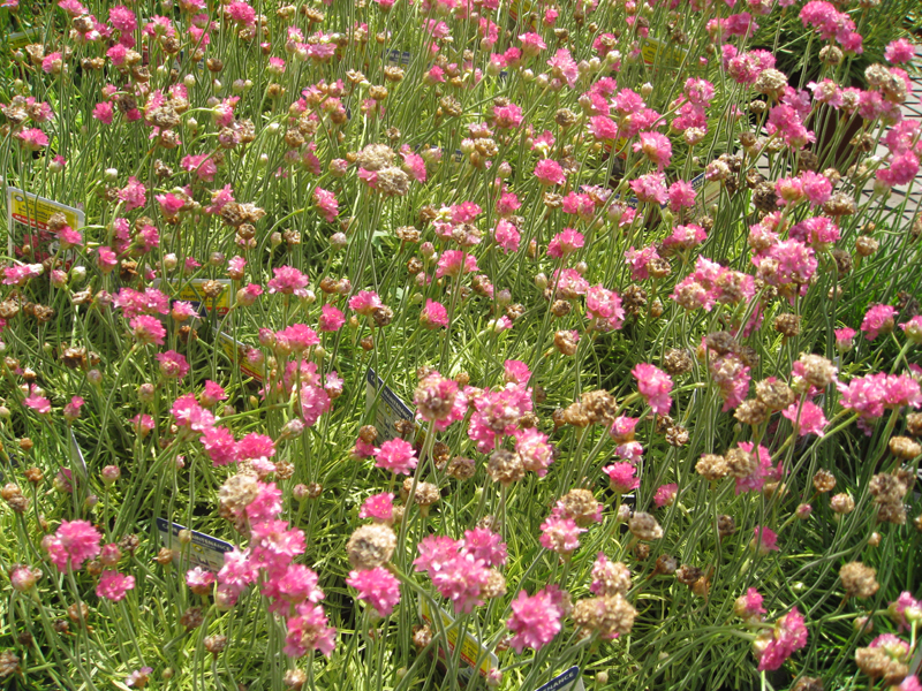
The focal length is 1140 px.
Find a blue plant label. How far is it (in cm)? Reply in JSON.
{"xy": [197, 547], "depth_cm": 55.1}
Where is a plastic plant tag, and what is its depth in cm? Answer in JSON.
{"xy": [468, 644], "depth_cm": 53.8}
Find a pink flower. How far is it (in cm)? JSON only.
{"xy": [535, 619], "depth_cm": 45.1}
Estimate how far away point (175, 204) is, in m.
0.658
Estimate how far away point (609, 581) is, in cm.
46.5
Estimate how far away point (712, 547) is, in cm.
67.9
